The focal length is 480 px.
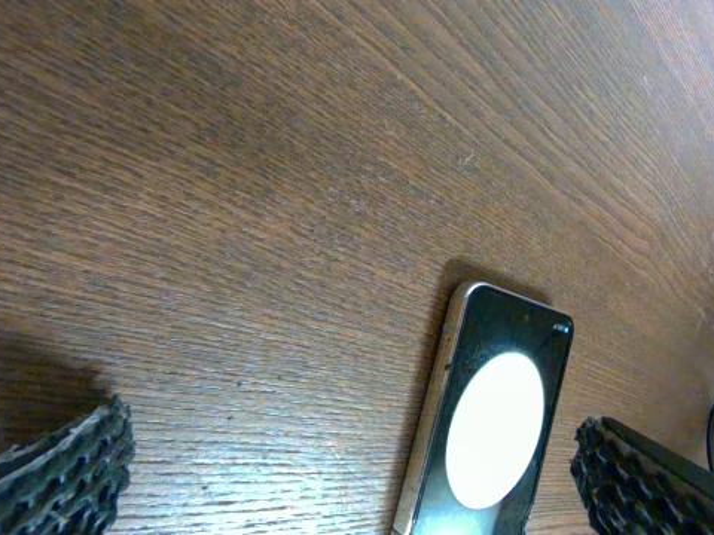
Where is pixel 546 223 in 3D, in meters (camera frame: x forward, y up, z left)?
(0.191, 0.017, -0.075)

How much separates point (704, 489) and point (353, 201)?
95mm

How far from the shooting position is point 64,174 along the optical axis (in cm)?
9.0

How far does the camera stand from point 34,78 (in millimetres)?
86

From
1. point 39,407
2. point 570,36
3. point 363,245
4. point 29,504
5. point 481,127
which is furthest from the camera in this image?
point 570,36

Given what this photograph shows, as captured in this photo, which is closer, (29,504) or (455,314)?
(29,504)

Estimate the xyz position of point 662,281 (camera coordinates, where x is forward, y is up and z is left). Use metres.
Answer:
(0.270, -0.008, -0.173)

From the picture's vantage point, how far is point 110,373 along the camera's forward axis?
0.098m

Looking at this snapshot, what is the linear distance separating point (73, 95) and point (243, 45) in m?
0.038

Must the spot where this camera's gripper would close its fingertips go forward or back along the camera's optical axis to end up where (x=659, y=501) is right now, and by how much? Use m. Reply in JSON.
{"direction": "back", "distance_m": 0.021}

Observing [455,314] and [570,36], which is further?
[570,36]

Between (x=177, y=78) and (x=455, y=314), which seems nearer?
(x=177, y=78)

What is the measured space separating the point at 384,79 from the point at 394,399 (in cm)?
9.4

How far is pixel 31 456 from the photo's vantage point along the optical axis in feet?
0.236

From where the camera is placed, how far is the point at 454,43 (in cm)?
14.9

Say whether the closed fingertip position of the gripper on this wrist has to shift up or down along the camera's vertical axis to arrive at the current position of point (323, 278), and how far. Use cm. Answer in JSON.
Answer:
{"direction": "up", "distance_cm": 3.1}

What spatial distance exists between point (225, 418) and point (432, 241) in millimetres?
79

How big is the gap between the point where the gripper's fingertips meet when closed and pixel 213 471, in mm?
41

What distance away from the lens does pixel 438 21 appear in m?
0.144

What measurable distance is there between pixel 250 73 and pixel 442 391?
106 millimetres

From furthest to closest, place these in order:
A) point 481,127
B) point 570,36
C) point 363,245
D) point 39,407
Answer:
point 570,36
point 481,127
point 363,245
point 39,407

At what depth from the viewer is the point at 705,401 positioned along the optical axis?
0.341 metres

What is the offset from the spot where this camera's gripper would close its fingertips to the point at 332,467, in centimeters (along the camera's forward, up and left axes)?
(4.0, -2.2, 0.7)

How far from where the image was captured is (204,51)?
0.103 metres

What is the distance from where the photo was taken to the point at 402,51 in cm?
13.7

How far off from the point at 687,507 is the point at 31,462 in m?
0.095

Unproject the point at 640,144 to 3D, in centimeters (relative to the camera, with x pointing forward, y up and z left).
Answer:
(23.6, 6.1, -14.0)
